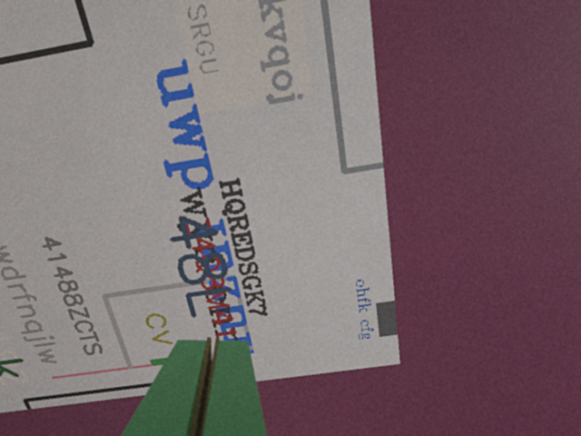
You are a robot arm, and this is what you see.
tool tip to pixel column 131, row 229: 6.2 cm
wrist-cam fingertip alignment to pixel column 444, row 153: 6.0 cm to the right, 2.8 cm up
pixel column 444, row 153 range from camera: 14.1 cm
